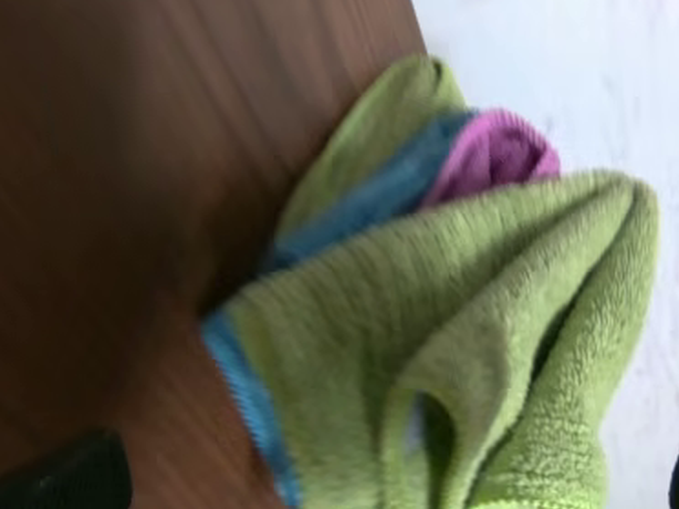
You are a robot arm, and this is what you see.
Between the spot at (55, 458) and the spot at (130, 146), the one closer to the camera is the spot at (55, 458).
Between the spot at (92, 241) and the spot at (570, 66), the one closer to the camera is the spot at (92, 241).
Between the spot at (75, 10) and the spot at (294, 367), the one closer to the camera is the spot at (294, 367).
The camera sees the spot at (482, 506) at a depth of 15.5cm.
